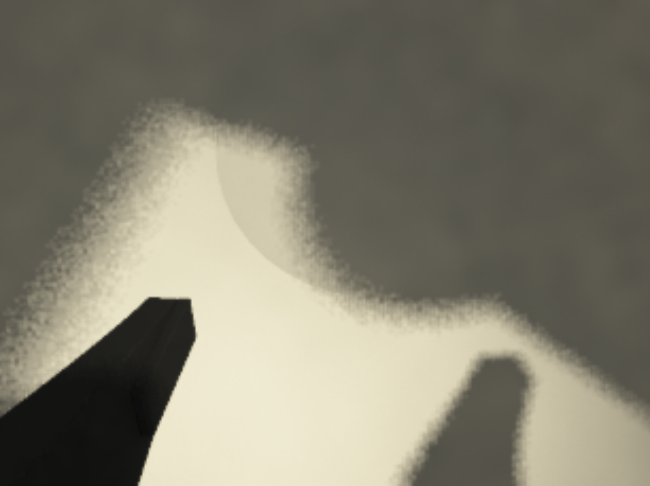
Quick one: depth of the point at column 154, row 115 in centimeters?
14.4

Quick one: depth of the bowl at column 372, row 145 in centimeters?
14.8

Quick one: depth of the point at column 58, row 143 in centimeters?
13.4

Quick one: depth of the point at column 268, row 88 in centimeters?
14.3

Quick one: depth of the point at column 606, row 349 in centimeters?
14.8

Quick one: depth of the point at column 156, row 177 in centimeters?
15.2

In this picture, how far from the camera is the point at column 177, row 153 in centimeters?
15.0

